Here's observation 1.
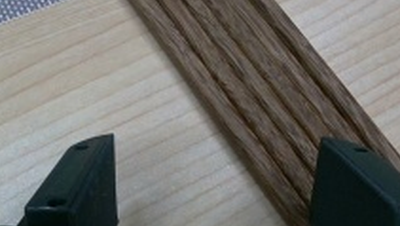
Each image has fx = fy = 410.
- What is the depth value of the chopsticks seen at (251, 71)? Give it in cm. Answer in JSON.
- {"value_cm": 13.5}
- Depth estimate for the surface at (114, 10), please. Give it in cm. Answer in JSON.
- {"value_cm": 15.1}
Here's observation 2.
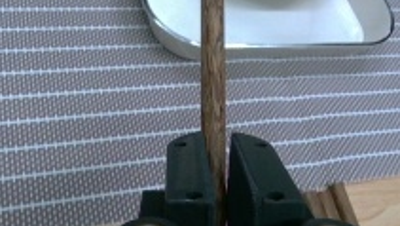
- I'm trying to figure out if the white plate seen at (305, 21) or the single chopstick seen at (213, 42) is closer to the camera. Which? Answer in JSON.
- {"value": "single chopstick"}
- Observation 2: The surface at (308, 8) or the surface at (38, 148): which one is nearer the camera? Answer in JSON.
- {"value": "surface at (38, 148)"}
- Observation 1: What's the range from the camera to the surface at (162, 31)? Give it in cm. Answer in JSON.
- {"value_cm": 14.1}
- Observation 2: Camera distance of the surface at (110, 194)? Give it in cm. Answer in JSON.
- {"value_cm": 16.6}
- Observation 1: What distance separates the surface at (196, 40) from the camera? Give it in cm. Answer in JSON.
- {"value_cm": 13.9}
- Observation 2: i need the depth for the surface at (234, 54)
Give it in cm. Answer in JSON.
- {"value_cm": 21.8}
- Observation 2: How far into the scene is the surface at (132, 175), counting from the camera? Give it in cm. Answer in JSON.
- {"value_cm": 17.3}
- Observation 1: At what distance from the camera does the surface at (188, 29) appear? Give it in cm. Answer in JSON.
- {"value_cm": 14.1}
